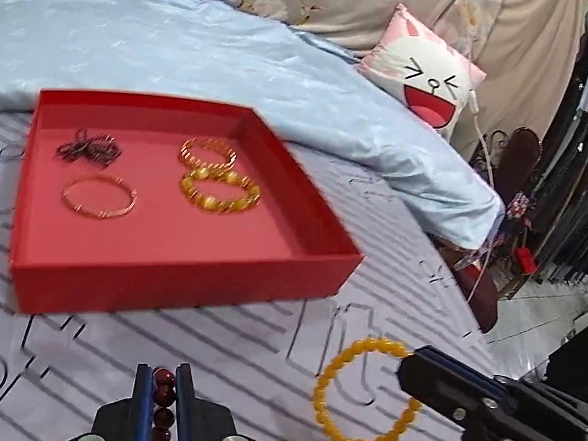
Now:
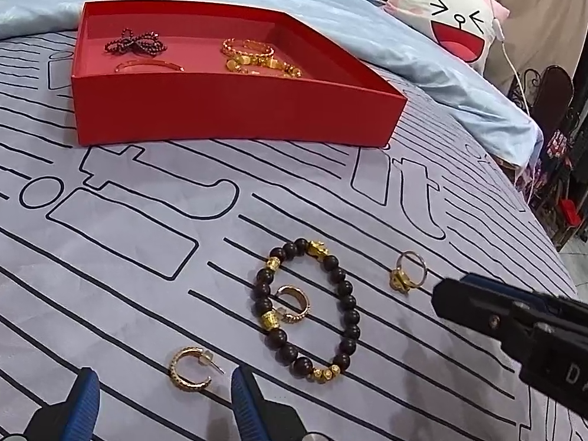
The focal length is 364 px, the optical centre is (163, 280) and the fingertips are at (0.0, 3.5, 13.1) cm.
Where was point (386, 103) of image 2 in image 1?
[339, 265]
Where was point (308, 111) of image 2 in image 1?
[256, 282]
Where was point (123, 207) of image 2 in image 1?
[62, 405]
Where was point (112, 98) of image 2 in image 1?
[56, 282]
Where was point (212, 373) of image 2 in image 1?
out of view
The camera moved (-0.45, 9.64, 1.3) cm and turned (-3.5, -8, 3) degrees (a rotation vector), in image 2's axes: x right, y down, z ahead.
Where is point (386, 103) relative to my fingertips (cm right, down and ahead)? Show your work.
Match in image 1: (339, 265)
Lens distortion: too large to triangulate
Estimated depth ≈ 20.4 cm
Right of the camera ≈ 16.2 cm
Down from the camera ≈ -12.8 cm
From the fingertips = (right, down, depth) - fingertips = (16.2, -12.8, 20.4) - (0.0, 3.5, 13.1) = (16.2, -16.3, 7.3) cm
Between the fingers? no
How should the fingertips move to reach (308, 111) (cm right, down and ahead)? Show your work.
Match in image 1: (256, 282)
Lens distortion: too large to triangulate
Estimated depth ≈ 21.0 cm
Right of the camera ≈ 9.7 cm
Down from the camera ≈ -11.2 cm
From the fingertips = (right, down, depth) - fingertips = (9.7, -11.2, 21.0) - (0.0, 3.5, 13.1) = (9.7, -14.7, 7.9) cm
Between the fingers? no
